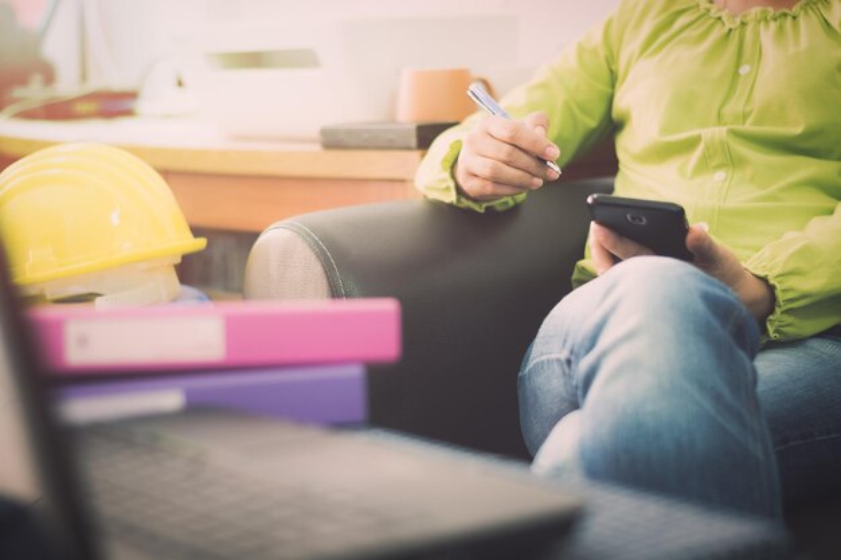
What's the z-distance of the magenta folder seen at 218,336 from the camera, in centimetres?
129.9cm
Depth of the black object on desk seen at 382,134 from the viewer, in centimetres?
234.0cm
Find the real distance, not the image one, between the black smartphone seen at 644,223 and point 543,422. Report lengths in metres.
0.273m
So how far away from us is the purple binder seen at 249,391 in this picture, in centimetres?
132.3cm
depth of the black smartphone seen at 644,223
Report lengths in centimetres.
181.6cm
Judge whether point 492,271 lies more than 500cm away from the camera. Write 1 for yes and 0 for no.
0
